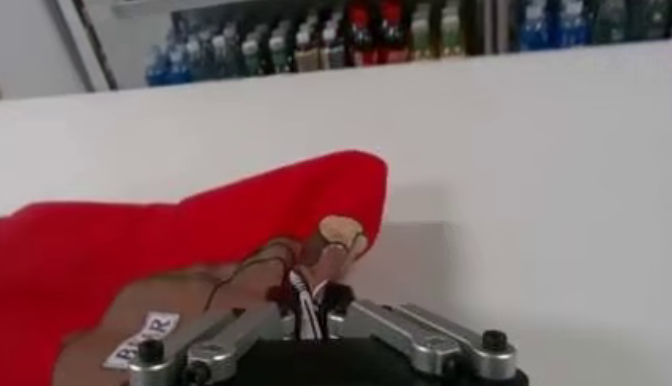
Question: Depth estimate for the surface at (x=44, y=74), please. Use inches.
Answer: Approx. 87.4 in.

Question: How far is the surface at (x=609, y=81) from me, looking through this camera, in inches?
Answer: Approx. 15.6 in.

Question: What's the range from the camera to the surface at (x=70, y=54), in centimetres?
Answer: Approx. 215.5 cm.

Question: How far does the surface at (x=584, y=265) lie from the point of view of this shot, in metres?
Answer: Approx. 0.254 m.

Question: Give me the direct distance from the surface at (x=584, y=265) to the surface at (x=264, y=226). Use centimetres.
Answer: Approx. 16.3 cm.

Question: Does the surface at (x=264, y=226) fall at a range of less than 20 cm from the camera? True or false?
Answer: False.

